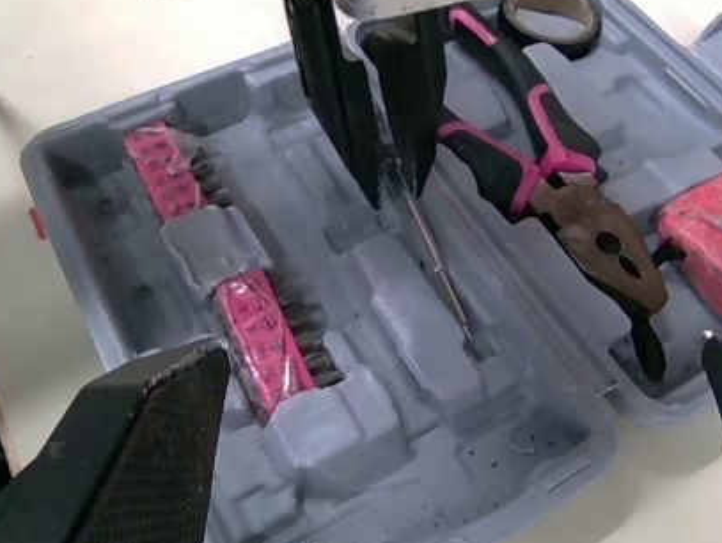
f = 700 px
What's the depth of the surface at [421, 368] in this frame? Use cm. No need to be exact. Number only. 21
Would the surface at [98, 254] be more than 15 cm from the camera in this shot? yes
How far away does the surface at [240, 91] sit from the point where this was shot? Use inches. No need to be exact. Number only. 11
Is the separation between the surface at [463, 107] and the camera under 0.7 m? yes
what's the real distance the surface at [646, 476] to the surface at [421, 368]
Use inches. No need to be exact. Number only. 3
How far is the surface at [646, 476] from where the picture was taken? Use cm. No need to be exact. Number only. 20
